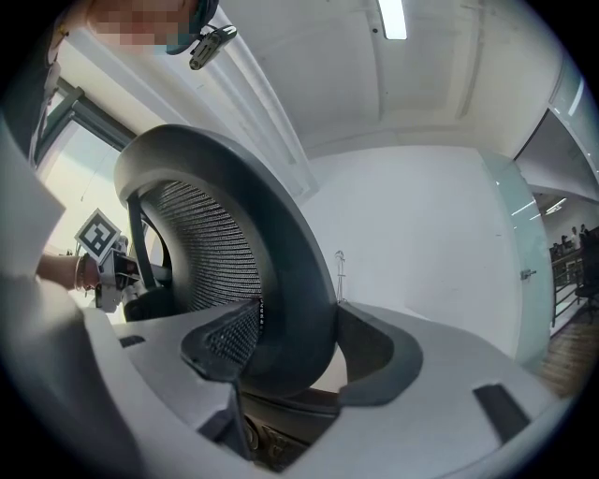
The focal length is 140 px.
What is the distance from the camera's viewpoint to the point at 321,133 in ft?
6.224

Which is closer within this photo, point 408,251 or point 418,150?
point 408,251

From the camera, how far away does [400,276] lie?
3.048ft

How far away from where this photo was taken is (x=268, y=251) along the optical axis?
0.280 feet

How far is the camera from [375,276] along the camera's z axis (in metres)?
1.003

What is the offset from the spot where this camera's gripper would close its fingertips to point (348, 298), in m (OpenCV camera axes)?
(0.388, 0.449, 0.922)

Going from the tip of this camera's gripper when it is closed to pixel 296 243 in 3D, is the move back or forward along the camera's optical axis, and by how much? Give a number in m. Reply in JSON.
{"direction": "back", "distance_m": 0.023}

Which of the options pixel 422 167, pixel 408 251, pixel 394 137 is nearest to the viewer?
pixel 408 251

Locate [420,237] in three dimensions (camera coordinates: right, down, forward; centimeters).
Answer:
(97.6, 1.4, 94.3)

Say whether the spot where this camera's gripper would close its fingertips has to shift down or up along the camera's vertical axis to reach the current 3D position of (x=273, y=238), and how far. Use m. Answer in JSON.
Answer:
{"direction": "up", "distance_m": 0.051}

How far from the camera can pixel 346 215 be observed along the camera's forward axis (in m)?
1.251

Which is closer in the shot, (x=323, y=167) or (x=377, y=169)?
(x=377, y=169)

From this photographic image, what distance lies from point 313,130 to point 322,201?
1.449m

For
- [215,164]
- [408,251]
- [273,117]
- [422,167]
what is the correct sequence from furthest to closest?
1. [422,167]
2. [408,251]
3. [273,117]
4. [215,164]

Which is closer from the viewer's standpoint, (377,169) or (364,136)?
(377,169)

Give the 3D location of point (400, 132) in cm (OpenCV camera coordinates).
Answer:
(139.9, -144.7, 146.9)

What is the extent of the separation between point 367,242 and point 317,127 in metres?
1.953

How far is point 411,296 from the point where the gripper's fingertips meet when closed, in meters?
1.195

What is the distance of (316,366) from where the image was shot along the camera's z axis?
0.083m

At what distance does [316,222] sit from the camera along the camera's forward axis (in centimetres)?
134.9

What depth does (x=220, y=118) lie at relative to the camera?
70.3cm

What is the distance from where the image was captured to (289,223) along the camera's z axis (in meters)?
0.083

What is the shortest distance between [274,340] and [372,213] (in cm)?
128.4

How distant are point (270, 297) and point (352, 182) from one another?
1.470m

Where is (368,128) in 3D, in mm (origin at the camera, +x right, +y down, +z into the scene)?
(980, -1543, 1634)

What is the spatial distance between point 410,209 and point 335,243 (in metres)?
0.736

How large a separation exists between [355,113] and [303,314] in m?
2.520
